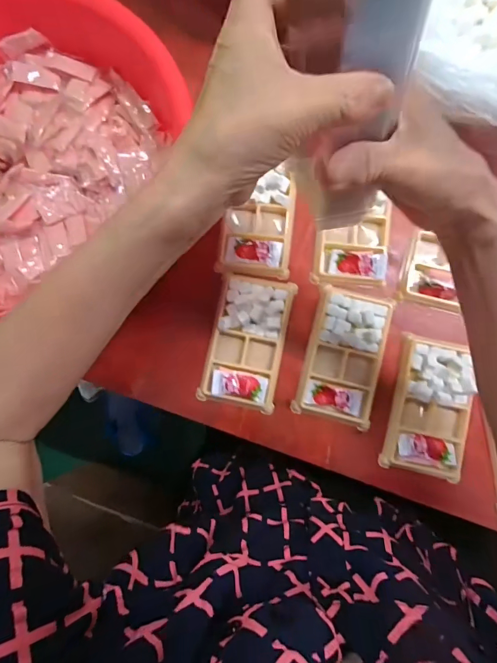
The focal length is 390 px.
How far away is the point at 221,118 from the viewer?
0.17 meters

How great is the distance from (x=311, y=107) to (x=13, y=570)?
261 mm

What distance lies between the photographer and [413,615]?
20.1 centimetres

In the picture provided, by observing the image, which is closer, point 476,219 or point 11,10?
point 476,219

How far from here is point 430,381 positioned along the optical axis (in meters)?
0.39

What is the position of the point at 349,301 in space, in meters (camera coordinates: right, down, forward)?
(0.105, -0.031, 0.408)

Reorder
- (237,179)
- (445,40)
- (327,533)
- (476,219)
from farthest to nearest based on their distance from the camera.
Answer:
(445,40)
(327,533)
(476,219)
(237,179)

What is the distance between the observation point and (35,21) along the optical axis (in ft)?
1.16

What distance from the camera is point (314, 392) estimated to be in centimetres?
40.3

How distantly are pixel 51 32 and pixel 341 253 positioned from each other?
34.8 centimetres

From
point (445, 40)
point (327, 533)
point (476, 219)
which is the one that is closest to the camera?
point (476, 219)

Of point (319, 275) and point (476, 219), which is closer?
point (476, 219)

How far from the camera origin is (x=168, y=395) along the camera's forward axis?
1.375 feet

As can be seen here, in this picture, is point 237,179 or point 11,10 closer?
point 237,179

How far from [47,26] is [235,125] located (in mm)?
320

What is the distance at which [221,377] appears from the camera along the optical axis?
404 mm

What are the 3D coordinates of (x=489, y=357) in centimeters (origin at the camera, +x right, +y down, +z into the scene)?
(16.8, 1.8, 27.2)

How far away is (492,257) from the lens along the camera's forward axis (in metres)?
0.23

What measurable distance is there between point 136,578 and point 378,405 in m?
0.27

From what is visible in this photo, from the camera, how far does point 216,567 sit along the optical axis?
265 millimetres

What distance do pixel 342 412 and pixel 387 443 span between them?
0.181ft

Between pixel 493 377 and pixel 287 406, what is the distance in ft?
0.64

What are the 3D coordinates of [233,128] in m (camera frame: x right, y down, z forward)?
(-0.007, -0.090, 0.173)
